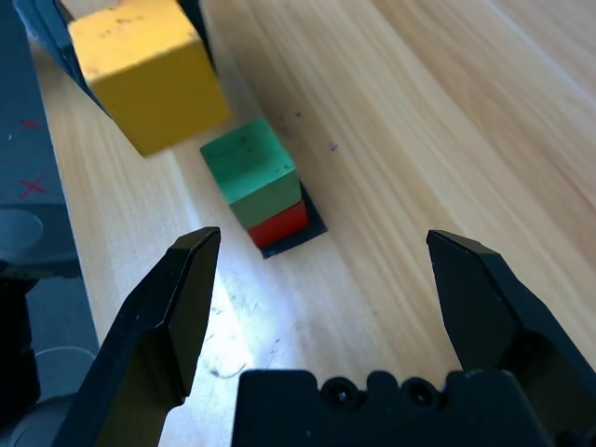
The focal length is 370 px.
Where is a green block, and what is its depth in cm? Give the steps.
Pixel: (249, 162)
Endpoints: (233, 130), (276, 214)
Span in the image = sqrt((276 - 233)^2 + (214 - 130)^2) = 94 px
Physical span ≈ 5.4 cm
Depth = focal length * physical span / span in the image = 370 * 5.4 / 94 = 21.3 cm
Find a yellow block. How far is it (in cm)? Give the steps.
Pixel: (145, 65)
Endpoints: (96, 94), (203, 48)
Span in the image = sqrt((203 - 96)^2 + (94 - 48)^2) = 116 px
Physical span ≈ 4.2 cm
Depth = focal length * physical span / span in the image = 370 * 4.2 / 116 = 13.4 cm
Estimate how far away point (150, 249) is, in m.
0.26
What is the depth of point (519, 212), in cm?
24.5
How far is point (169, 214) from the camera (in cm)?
27.5
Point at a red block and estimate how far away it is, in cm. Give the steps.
Pixel: (291, 221)
Endpoints: (254, 241), (306, 212)
Span in the image = sqrt((306 - 254)^2 + (241 - 212)^2) = 60 px
Physical span ≈ 3.9 cm
Depth = focal length * physical span / span in the image = 370 * 3.9 / 60 = 24.1 cm
